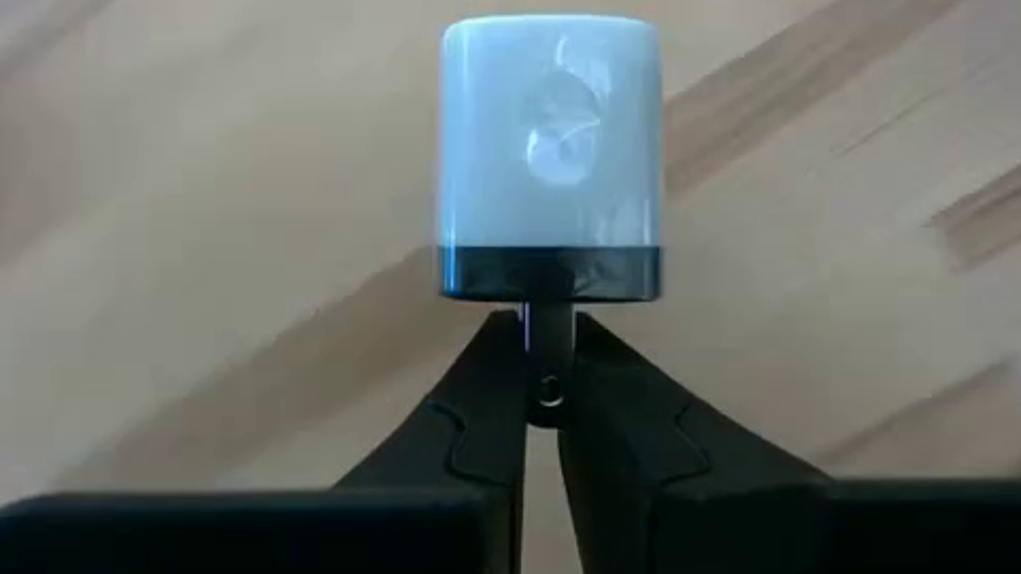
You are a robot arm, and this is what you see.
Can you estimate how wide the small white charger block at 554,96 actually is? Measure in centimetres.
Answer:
2.9
